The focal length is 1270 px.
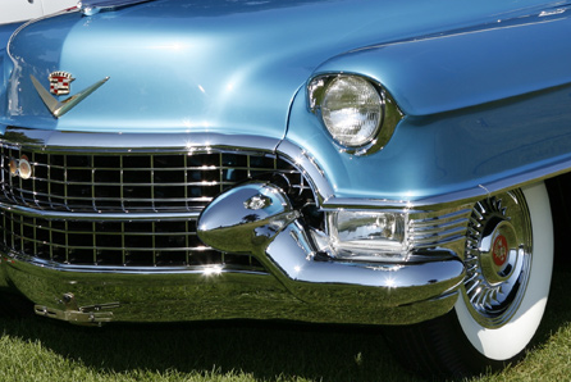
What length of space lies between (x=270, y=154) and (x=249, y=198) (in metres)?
0.12

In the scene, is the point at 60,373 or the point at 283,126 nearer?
the point at 283,126

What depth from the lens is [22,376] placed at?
3967mm

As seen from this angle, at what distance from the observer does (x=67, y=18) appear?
3.82 m

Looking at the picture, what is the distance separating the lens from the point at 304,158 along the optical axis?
3.22 metres

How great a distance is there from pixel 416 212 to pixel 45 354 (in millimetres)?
1516

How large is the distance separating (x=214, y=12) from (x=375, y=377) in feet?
3.85

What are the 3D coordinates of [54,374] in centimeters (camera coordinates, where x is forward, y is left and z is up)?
(396, 69, -55)

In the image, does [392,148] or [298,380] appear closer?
[392,148]

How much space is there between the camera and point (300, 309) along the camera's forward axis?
131 inches

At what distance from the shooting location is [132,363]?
4.04m

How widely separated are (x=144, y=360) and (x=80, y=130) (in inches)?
36.1

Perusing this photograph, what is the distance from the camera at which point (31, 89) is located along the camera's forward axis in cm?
361

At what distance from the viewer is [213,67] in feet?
11.1

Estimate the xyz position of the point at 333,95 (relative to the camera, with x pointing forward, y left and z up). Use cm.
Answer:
(321, -12, 24)

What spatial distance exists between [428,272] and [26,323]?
1.81m

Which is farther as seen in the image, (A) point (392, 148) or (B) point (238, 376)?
(B) point (238, 376)

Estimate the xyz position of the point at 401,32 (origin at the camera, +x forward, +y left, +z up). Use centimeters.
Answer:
(352, -32, 44)

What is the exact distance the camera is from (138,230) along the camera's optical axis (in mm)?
3417

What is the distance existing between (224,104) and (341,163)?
355mm

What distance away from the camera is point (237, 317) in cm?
344
